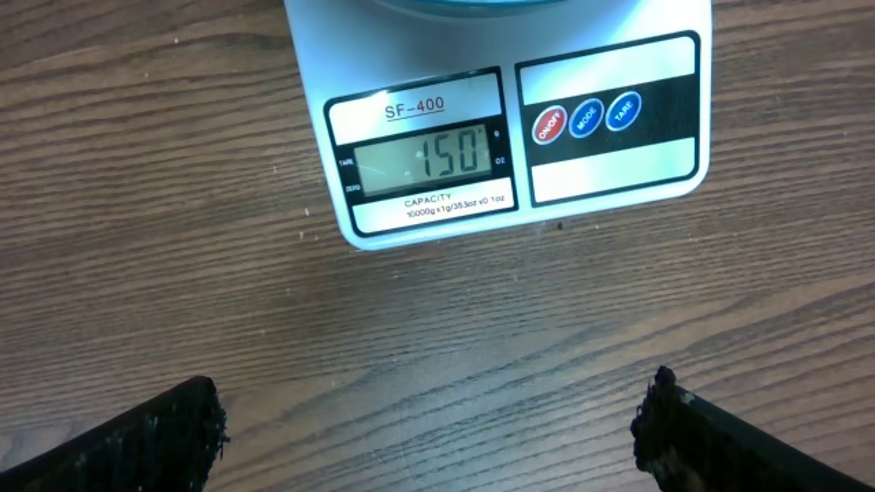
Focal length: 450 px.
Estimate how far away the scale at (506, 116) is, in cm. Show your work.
True size ≈ 15.4 cm
Opposite edges: (313, 125), (708, 125)
Size in the image = 708 − 313 = 395 px
Depth = focal length × true size / size in the image = 450 × 15.4 / 395 = 17.5 cm
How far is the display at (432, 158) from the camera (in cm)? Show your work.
True size ≈ 5.1 cm
Opposite edges: (360, 171), (488, 148)
Size in the image = √((488 − 360)² + (171 − 148)²) = 130 px
Depth = focal length × true size / size in the image = 450 × 5.1 / 130 = 17.7 cm
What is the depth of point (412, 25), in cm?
16.1
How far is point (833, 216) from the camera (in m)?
0.197
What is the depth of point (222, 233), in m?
0.200
